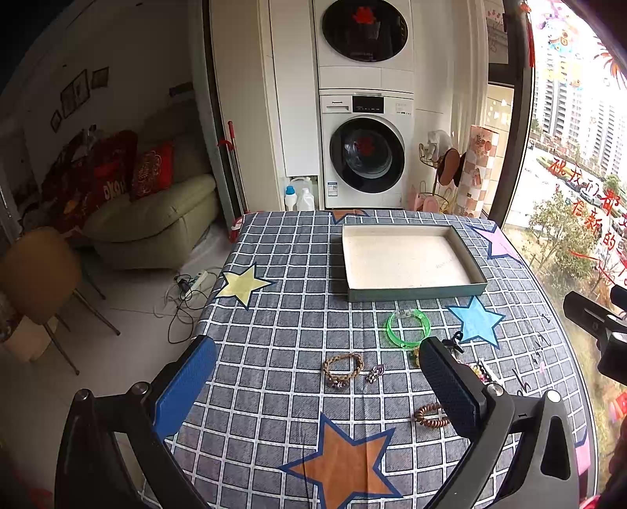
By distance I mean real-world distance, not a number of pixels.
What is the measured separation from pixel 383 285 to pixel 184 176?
4.861 ft

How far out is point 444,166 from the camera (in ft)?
3.926

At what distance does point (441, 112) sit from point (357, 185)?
33.30 inches

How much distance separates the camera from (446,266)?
1.589ft

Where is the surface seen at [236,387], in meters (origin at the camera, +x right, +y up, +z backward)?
(-0.122, -0.183, -0.323)

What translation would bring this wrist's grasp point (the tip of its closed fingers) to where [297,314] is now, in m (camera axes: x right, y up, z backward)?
(-0.032, -0.049, -0.294)

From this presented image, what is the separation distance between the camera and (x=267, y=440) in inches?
10.33

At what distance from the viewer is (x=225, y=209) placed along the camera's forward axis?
4.827 feet

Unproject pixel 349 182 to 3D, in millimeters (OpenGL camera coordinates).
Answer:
(224, 568, -1529)

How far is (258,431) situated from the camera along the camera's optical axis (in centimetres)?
27.2

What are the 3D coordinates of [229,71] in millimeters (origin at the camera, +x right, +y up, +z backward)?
(-441, 999, -871)

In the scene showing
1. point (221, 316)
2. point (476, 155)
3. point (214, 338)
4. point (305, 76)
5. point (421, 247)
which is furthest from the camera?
point (305, 76)

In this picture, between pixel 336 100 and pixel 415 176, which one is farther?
pixel 415 176

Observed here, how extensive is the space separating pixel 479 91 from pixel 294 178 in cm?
139.5

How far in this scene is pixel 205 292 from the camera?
4.057 ft

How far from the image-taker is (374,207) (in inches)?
67.50

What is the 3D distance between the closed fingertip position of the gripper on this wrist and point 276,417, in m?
0.242

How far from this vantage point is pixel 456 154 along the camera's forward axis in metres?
1.104

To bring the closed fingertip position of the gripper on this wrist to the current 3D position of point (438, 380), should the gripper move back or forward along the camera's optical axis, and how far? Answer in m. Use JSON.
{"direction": "back", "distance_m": 0.043}

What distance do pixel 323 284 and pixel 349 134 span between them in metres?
1.201

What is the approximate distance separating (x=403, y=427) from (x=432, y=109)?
1784 mm

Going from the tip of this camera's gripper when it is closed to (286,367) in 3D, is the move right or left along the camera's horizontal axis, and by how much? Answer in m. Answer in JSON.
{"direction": "left", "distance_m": 0.045}

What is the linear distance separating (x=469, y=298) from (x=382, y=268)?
0.197 m

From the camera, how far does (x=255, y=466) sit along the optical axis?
9.15 inches

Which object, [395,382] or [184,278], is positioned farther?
[184,278]

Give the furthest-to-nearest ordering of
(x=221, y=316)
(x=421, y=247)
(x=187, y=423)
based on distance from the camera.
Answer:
(x=421, y=247), (x=221, y=316), (x=187, y=423)

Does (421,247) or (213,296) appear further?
(421,247)
